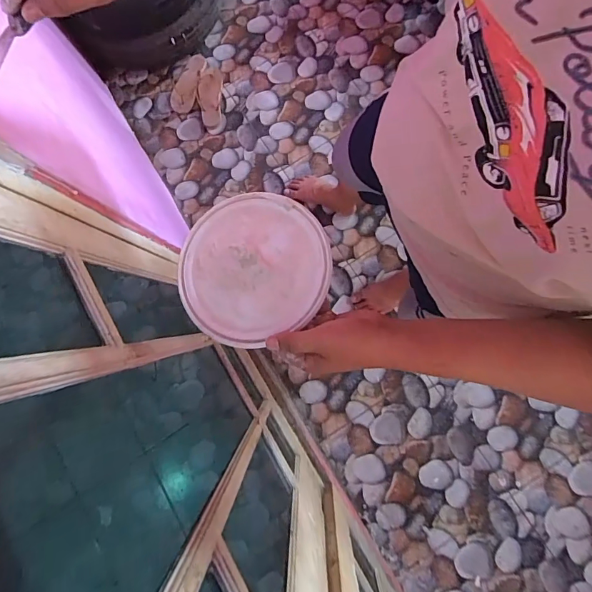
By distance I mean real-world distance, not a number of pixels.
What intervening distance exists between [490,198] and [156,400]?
1.271 meters

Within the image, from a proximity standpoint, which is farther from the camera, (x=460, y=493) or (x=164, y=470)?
(x=164, y=470)

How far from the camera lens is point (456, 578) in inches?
56.95

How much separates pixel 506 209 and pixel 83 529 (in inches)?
60.81

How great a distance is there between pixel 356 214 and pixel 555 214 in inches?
45.68

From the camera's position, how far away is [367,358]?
1.399 ft

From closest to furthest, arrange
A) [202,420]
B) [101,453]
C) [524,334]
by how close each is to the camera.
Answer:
[524,334] < [202,420] < [101,453]

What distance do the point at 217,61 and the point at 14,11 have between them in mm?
1306

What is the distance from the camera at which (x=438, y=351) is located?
423 millimetres

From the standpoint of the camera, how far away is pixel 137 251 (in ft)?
2.497

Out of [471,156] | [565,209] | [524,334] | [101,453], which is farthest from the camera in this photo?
[101,453]

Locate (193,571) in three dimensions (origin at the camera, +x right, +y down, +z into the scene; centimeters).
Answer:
(-8.8, 22.5, 39.2)

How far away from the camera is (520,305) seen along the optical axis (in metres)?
0.480

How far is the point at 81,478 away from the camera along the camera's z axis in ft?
4.912

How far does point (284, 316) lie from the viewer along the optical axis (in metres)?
0.458

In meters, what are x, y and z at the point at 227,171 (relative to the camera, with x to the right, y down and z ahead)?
(-0.246, -0.455, 1.404)

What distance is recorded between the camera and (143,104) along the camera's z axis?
56.29 inches

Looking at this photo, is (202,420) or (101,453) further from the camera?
(101,453)

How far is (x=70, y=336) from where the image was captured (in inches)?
65.14

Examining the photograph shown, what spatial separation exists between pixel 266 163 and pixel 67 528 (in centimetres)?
131.6

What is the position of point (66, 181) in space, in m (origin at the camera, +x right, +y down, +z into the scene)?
(-0.322, -0.163, 0.537)

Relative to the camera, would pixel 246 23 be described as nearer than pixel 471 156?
No

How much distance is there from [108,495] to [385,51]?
5.958ft
